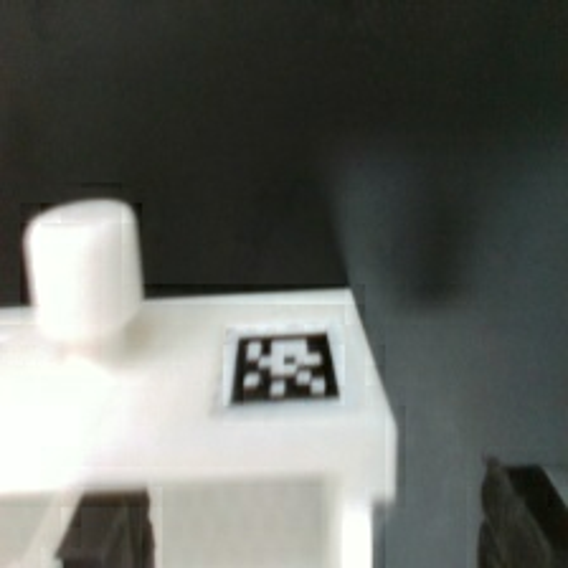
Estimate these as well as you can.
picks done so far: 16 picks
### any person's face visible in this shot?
no, none visible

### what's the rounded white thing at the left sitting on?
the white flat-topped surface

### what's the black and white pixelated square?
It's a printed fiducial marker, like an AprilTag or ArUco tag.

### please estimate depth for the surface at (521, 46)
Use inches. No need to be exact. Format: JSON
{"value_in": 4}

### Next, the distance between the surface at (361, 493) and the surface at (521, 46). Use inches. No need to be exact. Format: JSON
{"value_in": 3}

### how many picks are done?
16 picks

